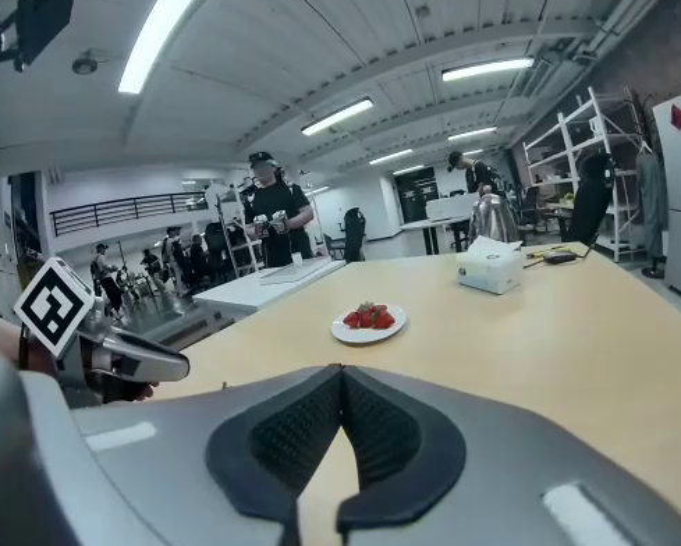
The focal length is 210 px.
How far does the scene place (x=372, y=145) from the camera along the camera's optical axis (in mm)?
4406

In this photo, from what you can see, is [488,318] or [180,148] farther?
[180,148]

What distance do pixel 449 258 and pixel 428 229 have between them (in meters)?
1.906

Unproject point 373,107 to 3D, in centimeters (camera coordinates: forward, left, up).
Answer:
(307.3, -58.0, 289.0)

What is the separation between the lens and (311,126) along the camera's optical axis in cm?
270.6

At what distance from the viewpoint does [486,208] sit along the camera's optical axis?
0.511 m

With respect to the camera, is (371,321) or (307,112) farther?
(307,112)

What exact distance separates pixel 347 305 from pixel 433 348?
283 millimetres

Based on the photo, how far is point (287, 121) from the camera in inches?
104.82

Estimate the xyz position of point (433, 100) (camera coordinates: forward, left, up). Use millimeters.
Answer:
(3000, -1716, 3159)

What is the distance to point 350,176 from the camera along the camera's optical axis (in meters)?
4.777

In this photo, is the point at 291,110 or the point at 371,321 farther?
the point at 291,110

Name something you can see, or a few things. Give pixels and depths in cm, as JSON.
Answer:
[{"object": "plate", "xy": [369, 337], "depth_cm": 36.2}]

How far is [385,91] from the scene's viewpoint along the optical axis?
8.436ft

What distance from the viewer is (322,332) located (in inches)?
17.42

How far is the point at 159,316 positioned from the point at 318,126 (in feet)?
12.356

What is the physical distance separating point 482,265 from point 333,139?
15.729ft

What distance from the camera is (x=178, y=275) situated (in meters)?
3.819
